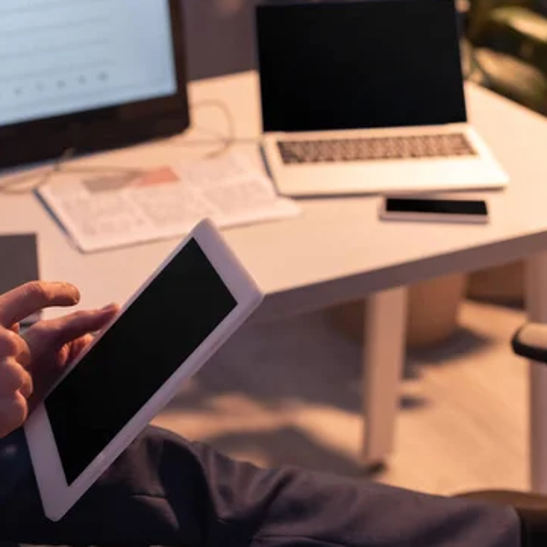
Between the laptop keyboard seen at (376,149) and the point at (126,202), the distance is 1.0 ft.
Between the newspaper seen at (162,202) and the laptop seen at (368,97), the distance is 1.0 ft.
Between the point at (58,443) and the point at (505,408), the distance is 3.8 ft.
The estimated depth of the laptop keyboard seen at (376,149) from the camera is 5.9 ft.
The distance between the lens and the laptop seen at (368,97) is 6.1 ft.
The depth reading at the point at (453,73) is 6.0 ft.
